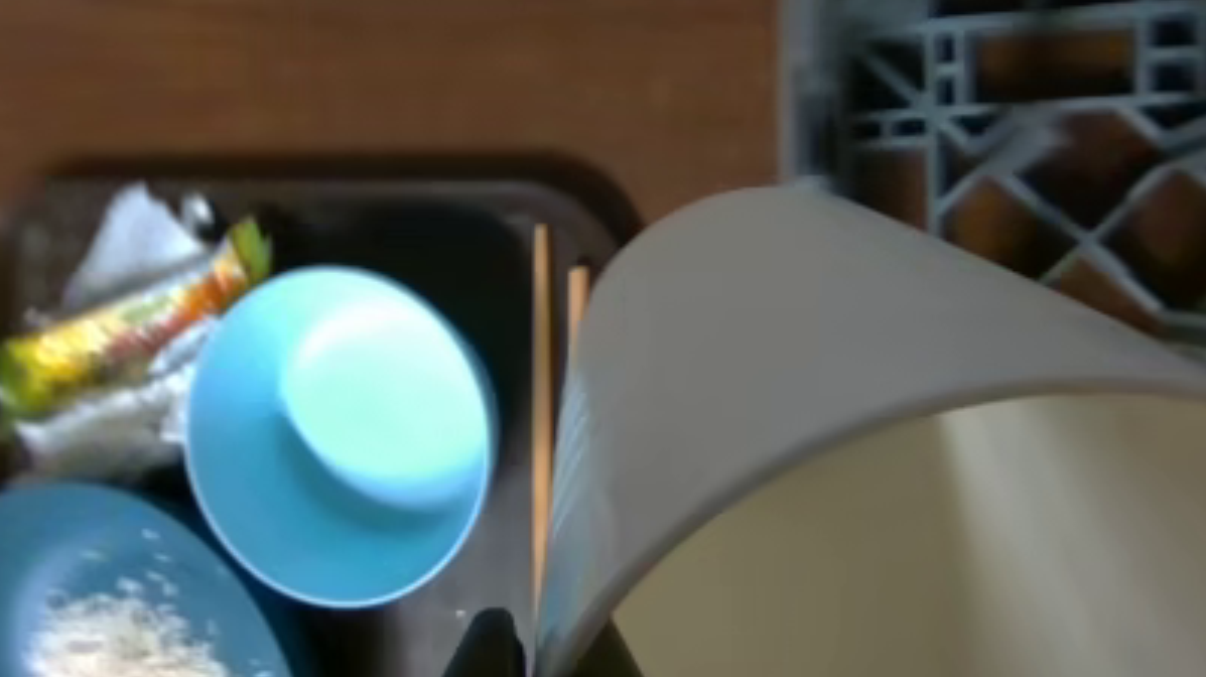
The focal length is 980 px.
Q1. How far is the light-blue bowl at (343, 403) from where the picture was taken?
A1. 39.5 cm

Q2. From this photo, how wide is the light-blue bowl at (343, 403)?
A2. 12.0 cm

